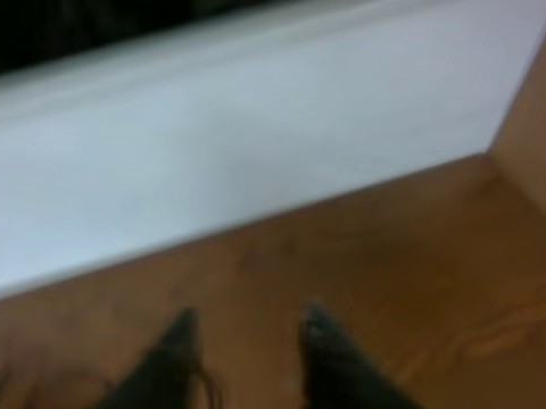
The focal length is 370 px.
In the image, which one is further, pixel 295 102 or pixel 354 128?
pixel 354 128

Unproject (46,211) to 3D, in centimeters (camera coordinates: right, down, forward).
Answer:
(-36.1, 1.2, 55.5)

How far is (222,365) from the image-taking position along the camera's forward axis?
0.584 m

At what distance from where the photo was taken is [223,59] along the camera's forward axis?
0.469m

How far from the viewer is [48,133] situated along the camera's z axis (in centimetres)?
46.5

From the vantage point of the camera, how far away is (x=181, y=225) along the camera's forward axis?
68.7 cm

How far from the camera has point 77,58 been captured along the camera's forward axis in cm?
44.4

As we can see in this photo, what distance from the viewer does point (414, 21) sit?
0.515 m

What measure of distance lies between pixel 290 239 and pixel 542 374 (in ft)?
1.377

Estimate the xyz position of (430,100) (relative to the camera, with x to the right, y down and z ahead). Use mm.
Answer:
(264, -175, 643)

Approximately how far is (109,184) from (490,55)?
0.634 metres

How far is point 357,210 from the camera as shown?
74.5 centimetres

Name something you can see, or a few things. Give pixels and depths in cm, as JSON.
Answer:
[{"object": "white wall", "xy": [165, 159], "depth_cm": 55.7}]

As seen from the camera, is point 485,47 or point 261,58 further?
point 485,47

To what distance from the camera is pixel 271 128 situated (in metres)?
0.577

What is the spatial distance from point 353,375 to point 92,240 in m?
0.669

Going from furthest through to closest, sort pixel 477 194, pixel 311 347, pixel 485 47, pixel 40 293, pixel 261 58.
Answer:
1. pixel 477 194
2. pixel 40 293
3. pixel 485 47
4. pixel 261 58
5. pixel 311 347

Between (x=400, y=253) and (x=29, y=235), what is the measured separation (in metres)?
0.645
